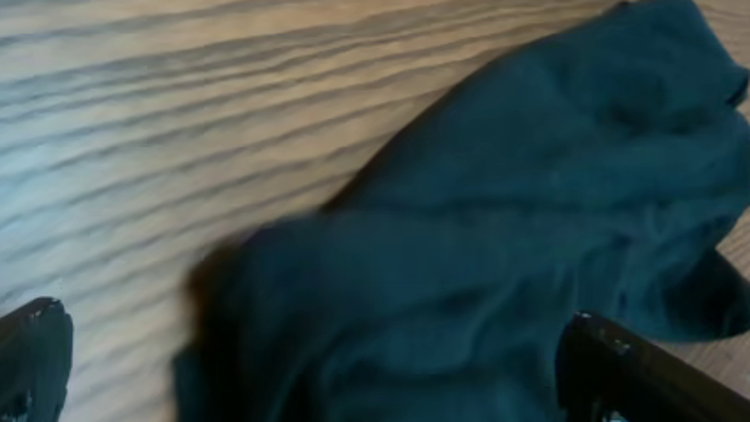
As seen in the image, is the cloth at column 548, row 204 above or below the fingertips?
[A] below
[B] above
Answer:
B
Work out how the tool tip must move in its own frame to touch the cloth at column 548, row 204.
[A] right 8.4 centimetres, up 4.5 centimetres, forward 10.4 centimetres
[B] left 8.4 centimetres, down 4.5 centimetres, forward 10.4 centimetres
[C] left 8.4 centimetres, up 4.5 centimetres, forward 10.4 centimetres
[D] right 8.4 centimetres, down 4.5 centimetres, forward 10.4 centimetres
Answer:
D
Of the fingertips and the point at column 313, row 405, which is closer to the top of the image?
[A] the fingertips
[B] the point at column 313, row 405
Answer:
A
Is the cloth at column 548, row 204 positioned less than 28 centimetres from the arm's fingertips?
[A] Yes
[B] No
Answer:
A
